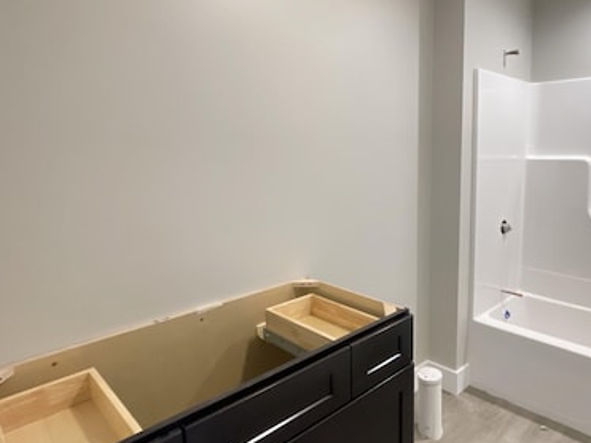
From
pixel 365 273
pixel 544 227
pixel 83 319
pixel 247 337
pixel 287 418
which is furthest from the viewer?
pixel 544 227

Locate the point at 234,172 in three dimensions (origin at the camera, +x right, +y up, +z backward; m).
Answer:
(-0.21, 0.19, -1.65)

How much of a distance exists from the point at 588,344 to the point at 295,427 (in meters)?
2.25

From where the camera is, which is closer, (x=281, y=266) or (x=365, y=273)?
(x=281, y=266)

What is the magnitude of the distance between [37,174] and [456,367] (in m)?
2.29

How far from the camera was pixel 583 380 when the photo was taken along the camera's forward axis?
6.62 ft

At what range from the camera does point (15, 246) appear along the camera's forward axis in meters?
1.28

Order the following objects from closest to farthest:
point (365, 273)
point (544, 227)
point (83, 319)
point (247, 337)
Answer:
1. point (83, 319)
2. point (247, 337)
3. point (365, 273)
4. point (544, 227)

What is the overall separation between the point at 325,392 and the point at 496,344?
1.59m

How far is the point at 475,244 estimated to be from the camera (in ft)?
7.84

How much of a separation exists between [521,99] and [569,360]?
1649mm

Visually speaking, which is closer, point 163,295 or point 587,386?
point 163,295

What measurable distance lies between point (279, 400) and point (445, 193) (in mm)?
1665

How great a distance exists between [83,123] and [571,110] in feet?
8.96

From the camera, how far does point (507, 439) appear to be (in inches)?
82.6

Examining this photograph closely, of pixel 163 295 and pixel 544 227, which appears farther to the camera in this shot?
pixel 544 227

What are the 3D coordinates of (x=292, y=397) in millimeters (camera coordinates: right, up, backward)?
(3, -454, -1148)

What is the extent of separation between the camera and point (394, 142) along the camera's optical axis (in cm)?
220

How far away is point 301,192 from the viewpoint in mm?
1862

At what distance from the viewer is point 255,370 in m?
1.72

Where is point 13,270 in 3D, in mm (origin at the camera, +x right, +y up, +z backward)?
(-746, -125, -1287)

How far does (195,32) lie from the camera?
4.86 feet

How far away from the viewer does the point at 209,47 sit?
1517 mm
